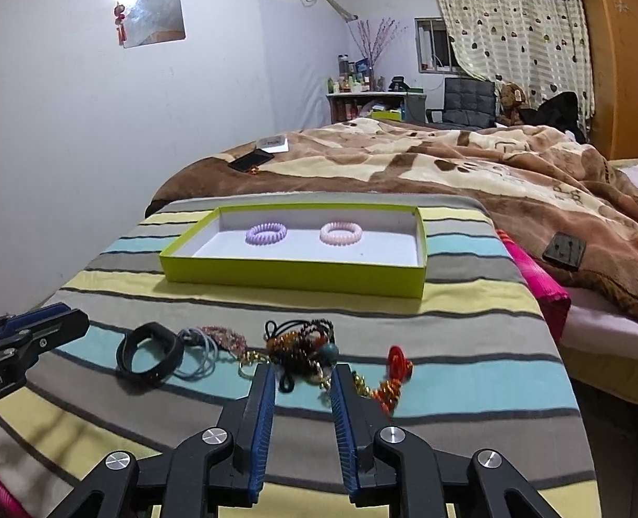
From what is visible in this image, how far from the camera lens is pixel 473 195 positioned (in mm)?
708

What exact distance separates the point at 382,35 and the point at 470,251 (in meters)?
2.929

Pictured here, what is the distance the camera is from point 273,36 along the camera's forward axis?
6.307 ft

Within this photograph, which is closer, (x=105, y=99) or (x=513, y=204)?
(x=513, y=204)

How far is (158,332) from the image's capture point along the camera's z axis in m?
0.236

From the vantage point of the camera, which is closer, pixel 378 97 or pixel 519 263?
pixel 519 263

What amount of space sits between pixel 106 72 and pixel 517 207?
178.7 cm

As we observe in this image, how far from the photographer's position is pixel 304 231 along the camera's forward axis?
1.366 ft

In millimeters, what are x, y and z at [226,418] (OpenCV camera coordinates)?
(-26, 45, 80)

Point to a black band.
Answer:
(148, 353)

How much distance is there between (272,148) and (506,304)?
1033 mm

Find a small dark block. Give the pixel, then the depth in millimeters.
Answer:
(564, 251), 480 millimeters

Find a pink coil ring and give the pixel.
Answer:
(340, 232)

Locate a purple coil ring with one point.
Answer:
(266, 232)

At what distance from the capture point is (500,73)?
1.932 m

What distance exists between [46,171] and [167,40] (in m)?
0.959

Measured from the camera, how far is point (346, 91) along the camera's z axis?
256.0cm

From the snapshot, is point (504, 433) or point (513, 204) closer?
point (504, 433)

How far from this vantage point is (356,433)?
74 millimetres

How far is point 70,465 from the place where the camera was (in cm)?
13.4

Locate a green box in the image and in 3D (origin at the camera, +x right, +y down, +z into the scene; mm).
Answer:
[291,278], at (-25, 18, 297)

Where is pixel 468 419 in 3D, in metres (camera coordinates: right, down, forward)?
(0.094, 0.096, 0.165)
